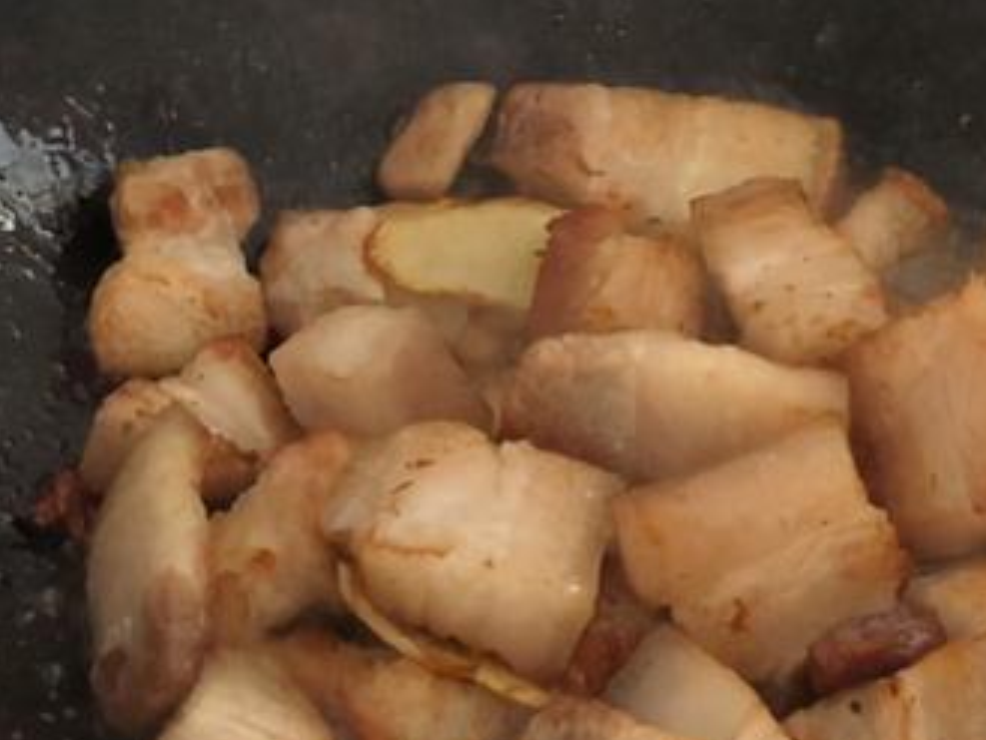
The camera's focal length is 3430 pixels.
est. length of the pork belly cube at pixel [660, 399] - 5 centimetres
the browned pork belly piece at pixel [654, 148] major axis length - 5 centimetres
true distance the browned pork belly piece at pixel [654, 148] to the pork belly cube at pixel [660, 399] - 5 centimetres
